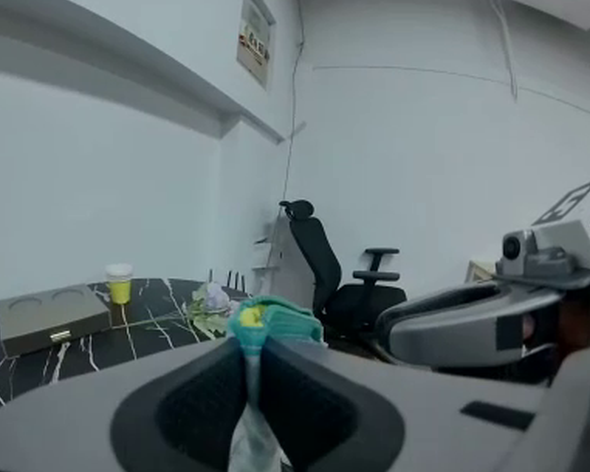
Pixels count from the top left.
distant one of the point at (392, 175), the point at (229, 229)	The point at (392, 175)
camera range to the point at (375, 215)	1.78 m
range to the point at (339, 223)	1.86 m
dist the point at (339, 223) to the point at (68, 266)	1.71 m
the point at (68, 266) depth estimate	0.49 m
the point at (265, 271) behind the point at (70, 85) (depth)	1.49 m
